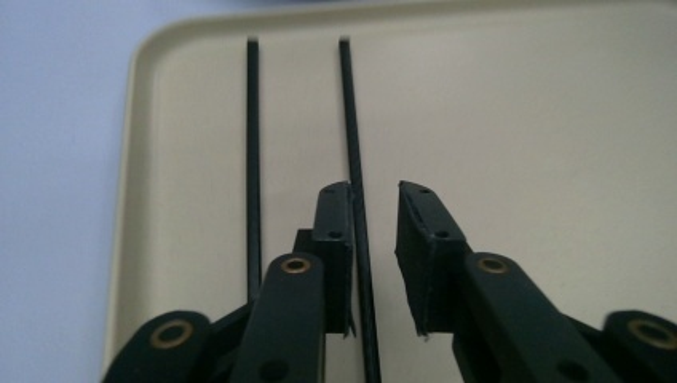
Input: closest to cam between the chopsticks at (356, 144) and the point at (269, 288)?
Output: the point at (269, 288)
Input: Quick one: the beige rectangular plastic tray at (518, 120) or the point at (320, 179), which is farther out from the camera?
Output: the beige rectangular plastic tray at (518, 120)
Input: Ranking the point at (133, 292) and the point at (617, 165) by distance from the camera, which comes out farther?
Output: the point at (617, 165)
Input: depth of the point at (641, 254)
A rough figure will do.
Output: about 5 in
